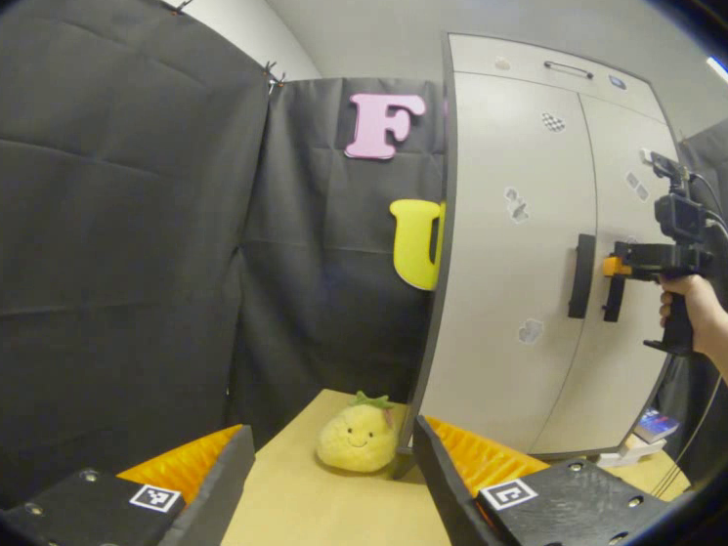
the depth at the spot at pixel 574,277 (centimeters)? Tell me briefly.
In camera coordinates, the spot at pixel 574,277 has a depth of 45.8 centimeters.
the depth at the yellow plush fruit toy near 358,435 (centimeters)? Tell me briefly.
In camera coordinates, the yellow plush fruit toy near 358,435 has a depth of 63.5 centimeters.
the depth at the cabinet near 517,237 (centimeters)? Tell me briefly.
In camera coordinates, the cabinet near 517,237 has a depth of 48.1 centimeters.
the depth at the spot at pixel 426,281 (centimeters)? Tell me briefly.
In camera coordinates, the spot at pixel 426,281 has a depth of 103.5 centimeters.
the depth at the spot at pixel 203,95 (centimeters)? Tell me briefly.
In camera coordinates, the spot at pixel 203,95 has a depth of 85.9 centimeters.
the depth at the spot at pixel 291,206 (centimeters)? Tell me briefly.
In camera coordinates, the spot at pixel 291,206 has a depth of 112.4 centimeters.
